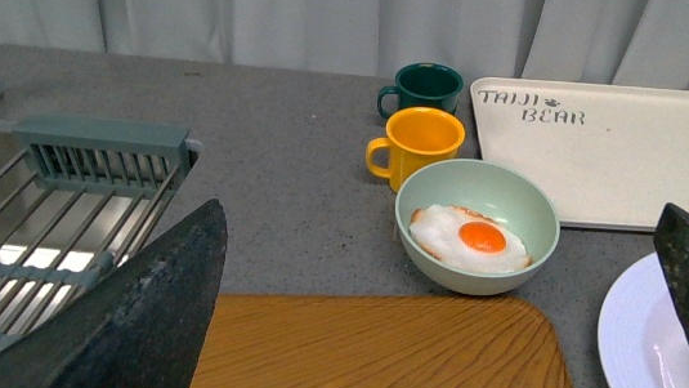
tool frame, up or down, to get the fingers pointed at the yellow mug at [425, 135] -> down
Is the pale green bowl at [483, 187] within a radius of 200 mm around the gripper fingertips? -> nope
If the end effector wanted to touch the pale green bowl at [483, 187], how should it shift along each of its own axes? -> right 0.077 m / down 0.219 m / forward 0.302 m
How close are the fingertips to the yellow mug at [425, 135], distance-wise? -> roughly 0.423 m
